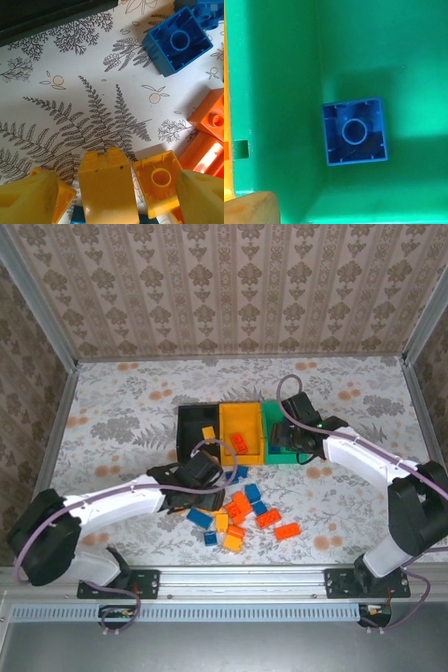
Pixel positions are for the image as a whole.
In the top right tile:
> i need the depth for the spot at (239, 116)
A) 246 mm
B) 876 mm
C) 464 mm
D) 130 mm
D) 130 mm
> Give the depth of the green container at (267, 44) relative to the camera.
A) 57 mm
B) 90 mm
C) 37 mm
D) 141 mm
D) 141 mm
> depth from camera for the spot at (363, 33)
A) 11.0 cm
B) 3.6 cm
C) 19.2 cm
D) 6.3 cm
C) 19.2 cm
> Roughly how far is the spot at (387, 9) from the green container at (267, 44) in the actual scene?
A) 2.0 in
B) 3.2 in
B) 3.2 in
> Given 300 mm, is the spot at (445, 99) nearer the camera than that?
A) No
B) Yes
B) Yes
